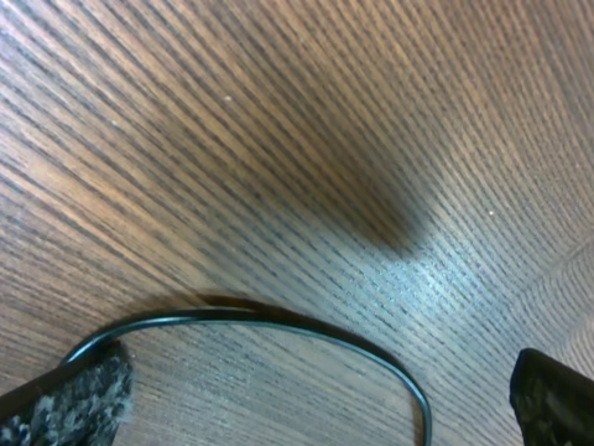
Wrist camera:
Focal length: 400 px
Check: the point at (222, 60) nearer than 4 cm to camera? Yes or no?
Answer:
no
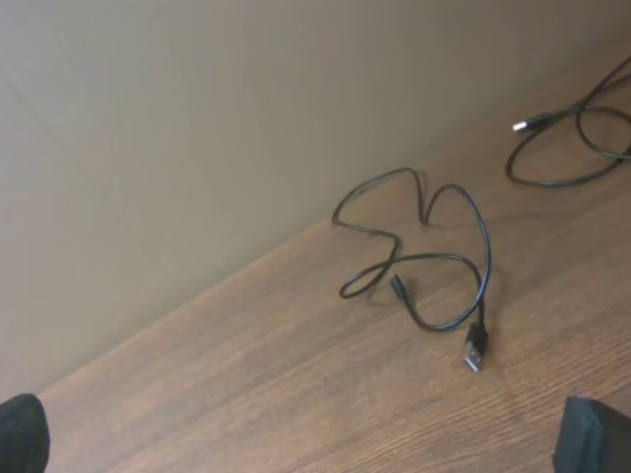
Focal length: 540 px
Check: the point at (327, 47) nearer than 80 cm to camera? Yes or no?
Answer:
yes
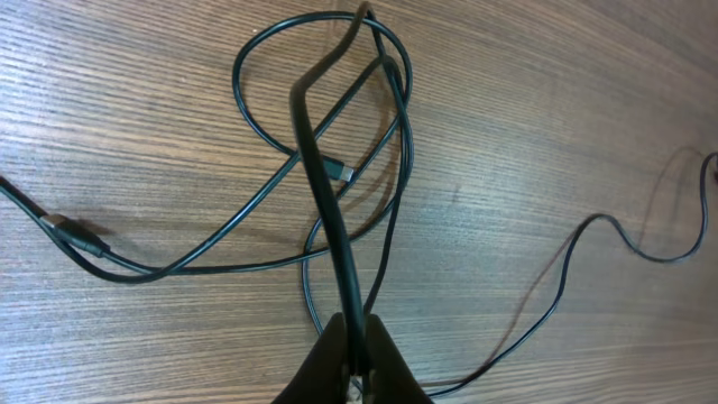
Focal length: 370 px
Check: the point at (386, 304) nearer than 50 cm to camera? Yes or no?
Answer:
yes
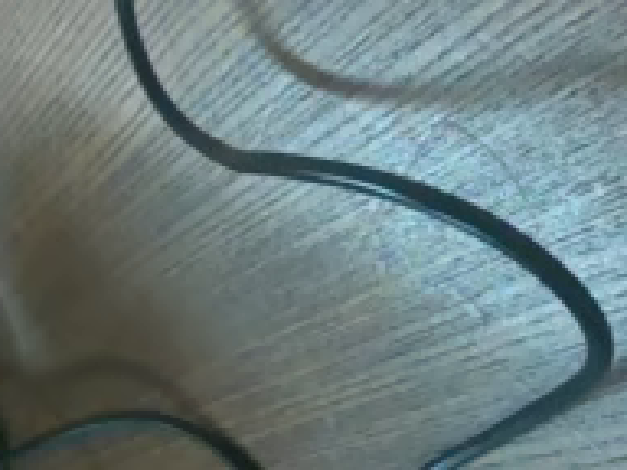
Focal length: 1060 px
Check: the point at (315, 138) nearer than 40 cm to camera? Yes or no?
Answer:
yes
